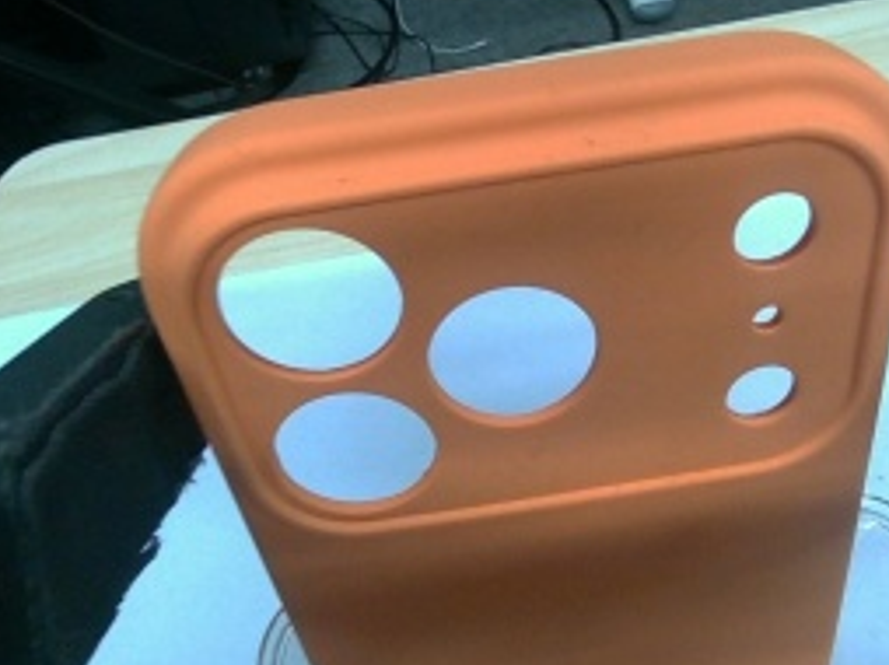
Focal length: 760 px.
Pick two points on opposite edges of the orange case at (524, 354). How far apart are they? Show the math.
Actual span ≈ 7.0 cm
Edges: (178, 361), (888, 348)
Span in the image = √((888 − 178)² + (361 − 348)²) = 710 px
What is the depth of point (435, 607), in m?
0.092
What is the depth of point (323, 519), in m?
0.084
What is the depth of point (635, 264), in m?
0.069
